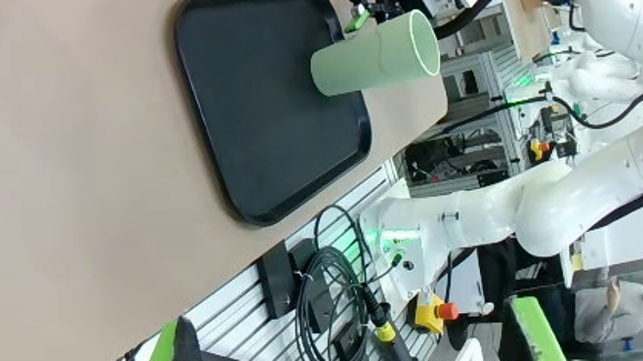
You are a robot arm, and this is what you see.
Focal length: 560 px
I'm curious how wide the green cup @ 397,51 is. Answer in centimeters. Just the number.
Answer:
7.8
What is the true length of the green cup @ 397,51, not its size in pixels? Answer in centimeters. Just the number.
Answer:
17.2
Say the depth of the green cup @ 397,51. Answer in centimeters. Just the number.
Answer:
67.8
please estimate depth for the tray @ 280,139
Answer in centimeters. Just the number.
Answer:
66.6
